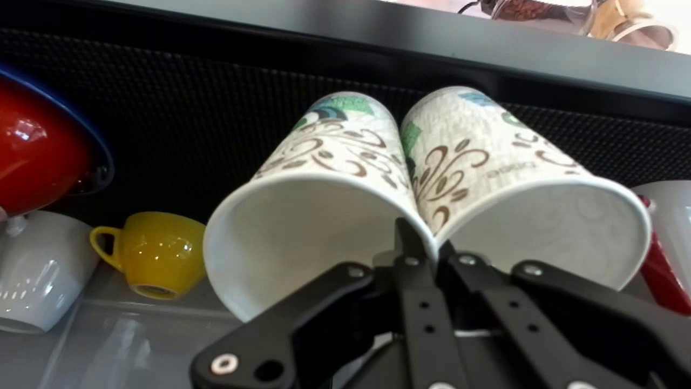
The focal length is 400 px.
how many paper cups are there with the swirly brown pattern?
two paper cups
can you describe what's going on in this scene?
a black gripper is up against two patterned paper cups that are tilted with their open ends toward the camera. around them are other cups, including a yellow one with a handle, plus something shiny and red with a blue rim on the left. behind it all is a dark textured surface, with a grey ledge above it.
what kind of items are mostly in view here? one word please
cups
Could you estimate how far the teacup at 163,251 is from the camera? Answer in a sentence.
It's 36.7 centimetres away.
